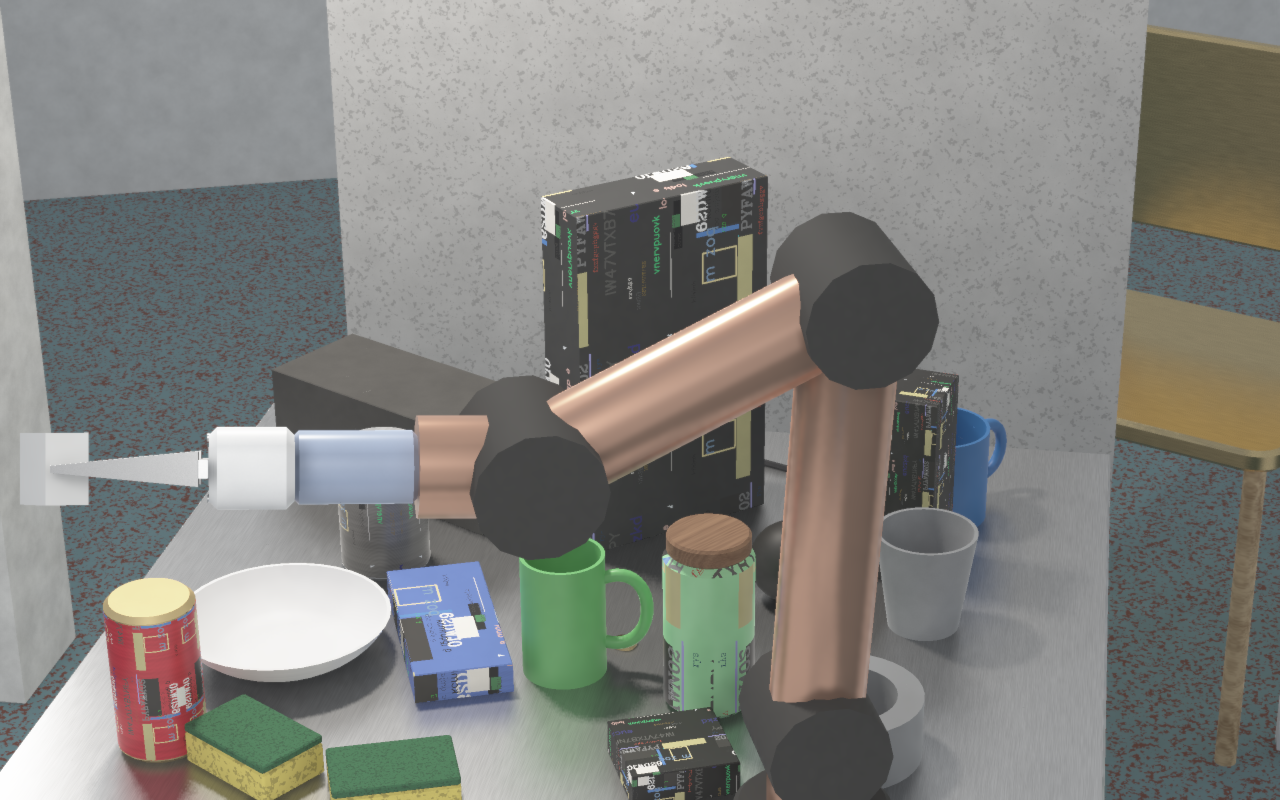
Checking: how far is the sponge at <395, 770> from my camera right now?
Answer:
Roughly 6 feet.
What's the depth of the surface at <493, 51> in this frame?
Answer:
Roughly 8 feet.
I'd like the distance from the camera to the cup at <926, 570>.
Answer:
Roughly 6 feet.
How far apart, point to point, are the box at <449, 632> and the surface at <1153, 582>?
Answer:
Roughly 7 feet.
